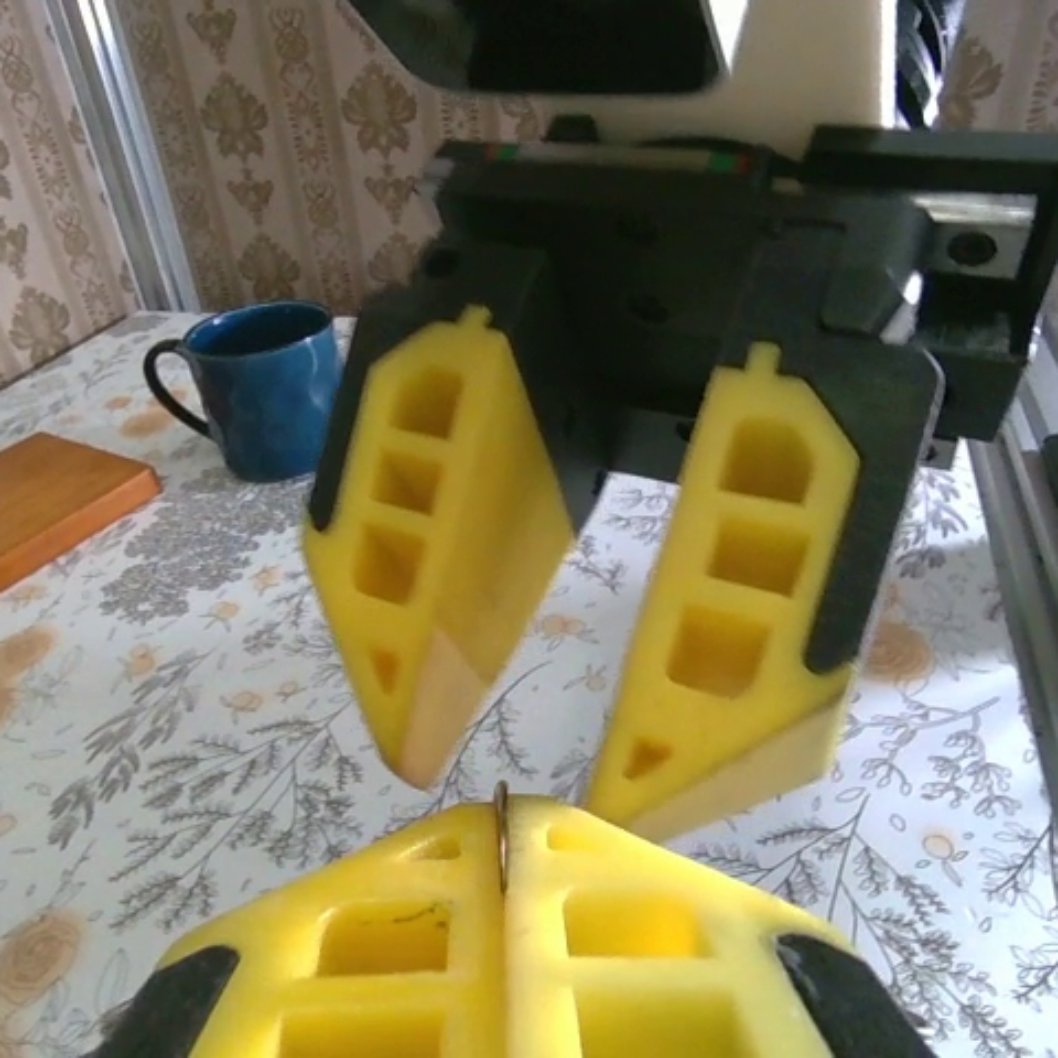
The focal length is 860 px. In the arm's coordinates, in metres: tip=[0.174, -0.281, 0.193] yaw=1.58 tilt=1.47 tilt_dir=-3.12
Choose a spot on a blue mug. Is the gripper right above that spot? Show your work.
Blue mug: at (265, 362)
Where the gripper would land: below the image
Gap right in the image ≈ -0.138 m
Gap up in the image ≈ 0.389 m
Image right, in the arm's axes = (cos(yaw), sin(yaw)) = (cos(1.58), sin(1.58)) = (-0.009, 1.000)
Image up, in the arm's axes = (-sin(yaw), cos(yaw)) = (-1.000, -0.009)
Move = gap right * image right + gap up * image up = -0.138 * (-0.009, 1.000) + 0.389 * (-1.000, -0.009) = (-0.388, -0.142) m
Goal = tip + move = (0.174, -0.281) + (-0.388, -0.142) = (-0.214, -0.423) m
Length of the move = sqrt((-0.388)^2 + (-0.142)^2) = 0.413 m
Lined up (within 0.02 m)? 0.413 >= 0.02, so no
